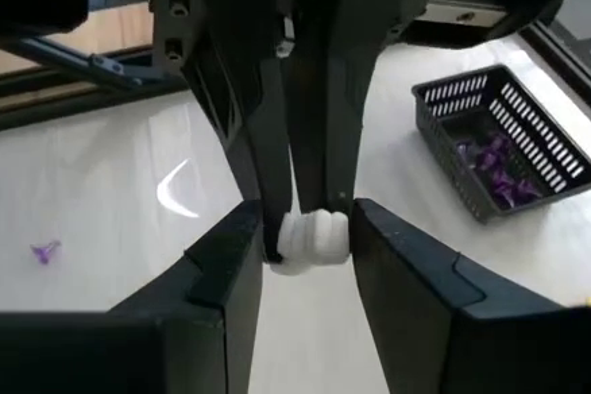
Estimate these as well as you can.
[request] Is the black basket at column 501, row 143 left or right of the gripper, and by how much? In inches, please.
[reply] right by 8.9 inches
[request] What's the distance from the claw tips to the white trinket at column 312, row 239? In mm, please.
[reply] around 7 millimeters
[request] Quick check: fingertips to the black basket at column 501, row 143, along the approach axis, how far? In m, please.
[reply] around 0.334 meters
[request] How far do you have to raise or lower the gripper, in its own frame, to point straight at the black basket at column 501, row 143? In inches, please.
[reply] down by 3.9 inches
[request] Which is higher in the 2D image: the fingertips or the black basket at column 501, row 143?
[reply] the black basket at column 501, row 143
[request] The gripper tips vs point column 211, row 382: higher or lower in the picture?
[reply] higher
